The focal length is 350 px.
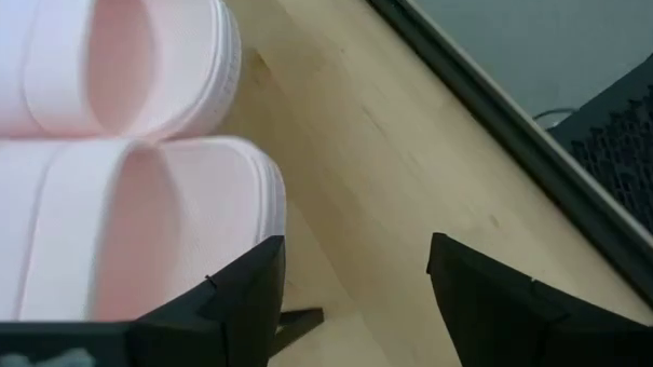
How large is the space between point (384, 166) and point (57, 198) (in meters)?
0.220

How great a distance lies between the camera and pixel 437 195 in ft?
0.878

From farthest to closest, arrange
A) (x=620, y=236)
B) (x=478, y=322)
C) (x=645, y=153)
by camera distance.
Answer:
1. (x=645, y=153)
2. (x=620, y=236)
3. (x=478, y=322)

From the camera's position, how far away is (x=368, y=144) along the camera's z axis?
0.973ft

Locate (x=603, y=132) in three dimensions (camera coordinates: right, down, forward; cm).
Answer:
(38.7, -7.1, 48.9)

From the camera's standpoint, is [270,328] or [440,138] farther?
[440,138]

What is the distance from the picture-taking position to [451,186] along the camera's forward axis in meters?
0.266

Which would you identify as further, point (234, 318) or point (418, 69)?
point (418, 69)

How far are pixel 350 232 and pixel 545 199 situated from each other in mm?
142

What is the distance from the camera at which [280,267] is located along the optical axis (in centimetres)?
9.5

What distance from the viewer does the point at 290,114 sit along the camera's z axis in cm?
33.0

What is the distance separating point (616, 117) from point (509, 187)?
1.221ft

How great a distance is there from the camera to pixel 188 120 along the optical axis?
0.140 metres

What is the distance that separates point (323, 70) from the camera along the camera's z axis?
0.331m

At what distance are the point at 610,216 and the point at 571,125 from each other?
354 mm

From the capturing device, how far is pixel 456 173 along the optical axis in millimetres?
268

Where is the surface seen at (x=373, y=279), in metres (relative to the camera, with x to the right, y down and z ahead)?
(0.036, 0.073, 0.266)

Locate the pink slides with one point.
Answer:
(127, 155)
